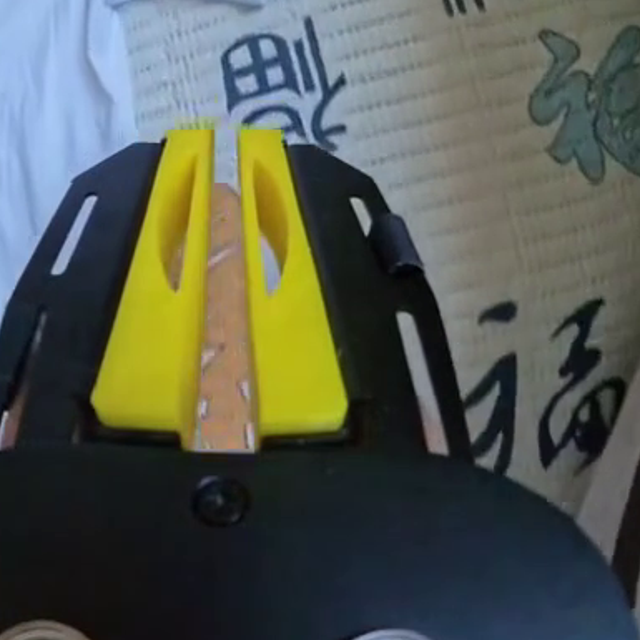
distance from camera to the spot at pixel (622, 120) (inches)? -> Looks like 8.3 inches.
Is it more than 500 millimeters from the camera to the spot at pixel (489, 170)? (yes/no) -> No
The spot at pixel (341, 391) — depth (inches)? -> Approximately 2.8 inches.
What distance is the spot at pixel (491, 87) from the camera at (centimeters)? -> 21.3 centimeters or so.
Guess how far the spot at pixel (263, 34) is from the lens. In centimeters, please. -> It's roughly 21.3 centimeters from the lens.
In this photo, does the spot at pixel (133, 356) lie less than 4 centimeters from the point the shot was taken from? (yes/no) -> No
